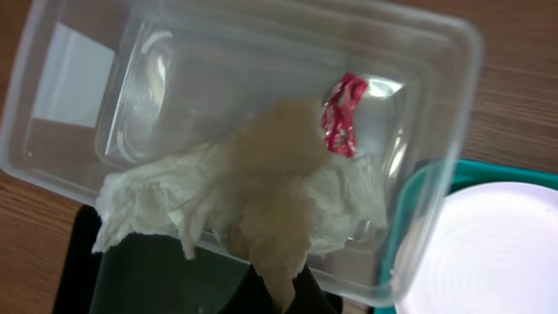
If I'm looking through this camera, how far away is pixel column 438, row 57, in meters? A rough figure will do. 0.27 m, roughly.
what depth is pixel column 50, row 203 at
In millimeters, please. Close to 333 mm.
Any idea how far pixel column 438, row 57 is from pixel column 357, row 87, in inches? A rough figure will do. Around 3 in, point to point.
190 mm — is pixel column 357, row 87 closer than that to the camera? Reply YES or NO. NO.
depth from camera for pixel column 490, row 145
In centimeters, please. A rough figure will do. 27 cm, roughly.
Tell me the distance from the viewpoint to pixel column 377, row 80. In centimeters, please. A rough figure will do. I'd estimate 28 cm.
